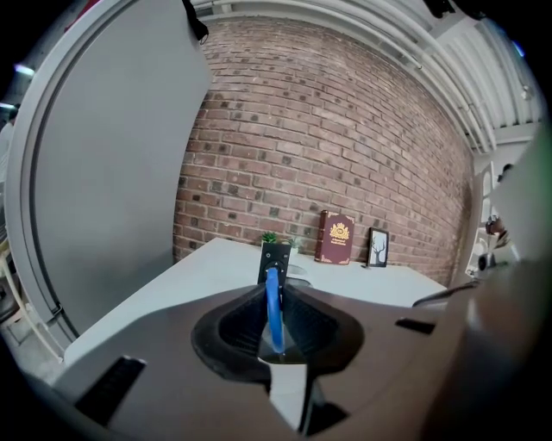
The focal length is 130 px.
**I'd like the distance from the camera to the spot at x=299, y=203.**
0.581 metres

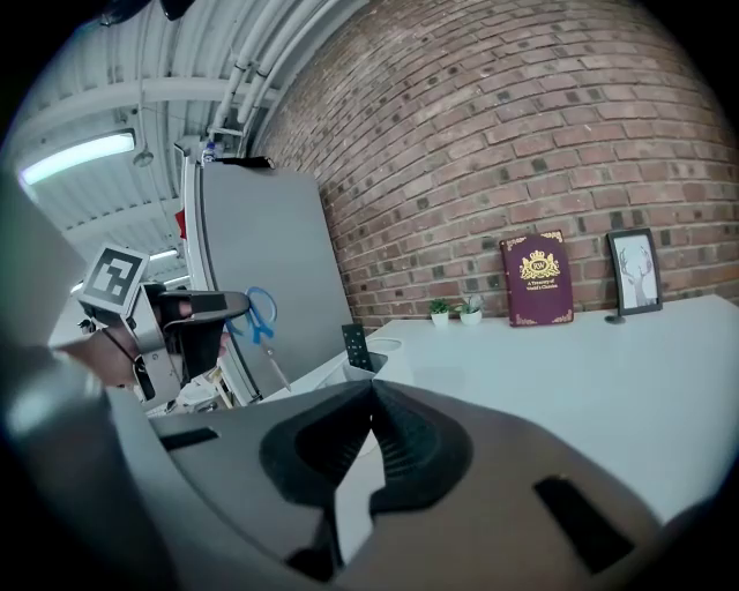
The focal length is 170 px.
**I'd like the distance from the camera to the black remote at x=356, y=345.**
0.284 metres

